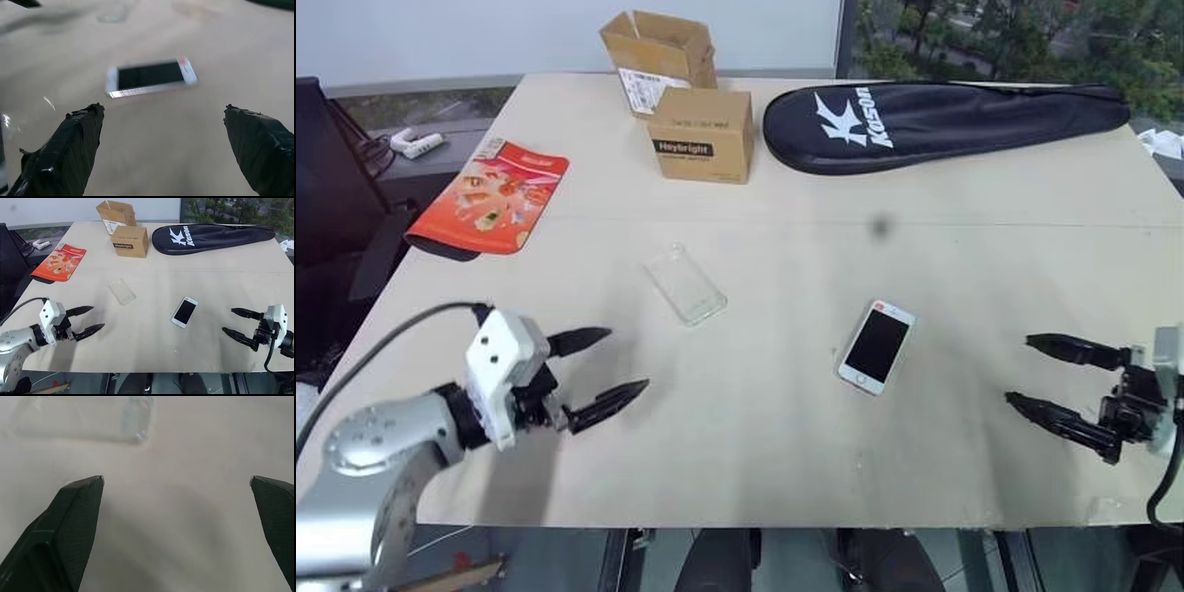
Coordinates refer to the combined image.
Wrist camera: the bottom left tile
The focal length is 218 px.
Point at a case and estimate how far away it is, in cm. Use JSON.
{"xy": [82, 415], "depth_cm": 18.7}
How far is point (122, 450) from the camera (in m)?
0.167
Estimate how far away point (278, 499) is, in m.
0.078
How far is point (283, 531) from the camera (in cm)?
7.5
